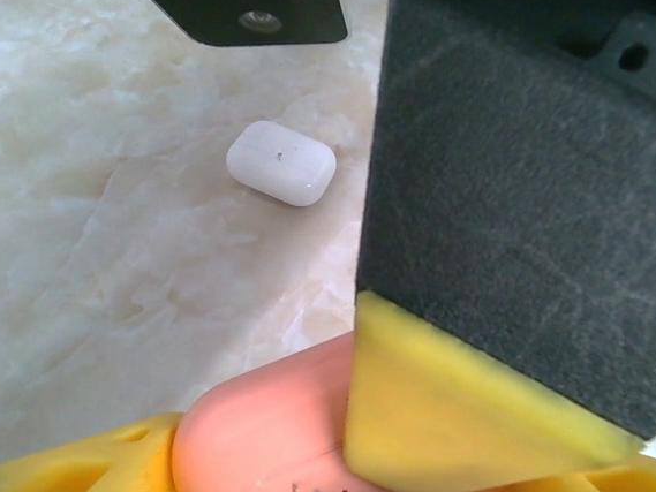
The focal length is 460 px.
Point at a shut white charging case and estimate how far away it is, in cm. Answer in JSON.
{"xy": [283, 164], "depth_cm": 25.3}
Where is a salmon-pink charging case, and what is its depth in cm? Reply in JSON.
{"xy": [271, 456], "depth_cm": 7.3}
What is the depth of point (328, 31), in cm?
10.6
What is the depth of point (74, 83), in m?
0.288
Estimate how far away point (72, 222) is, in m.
0.244
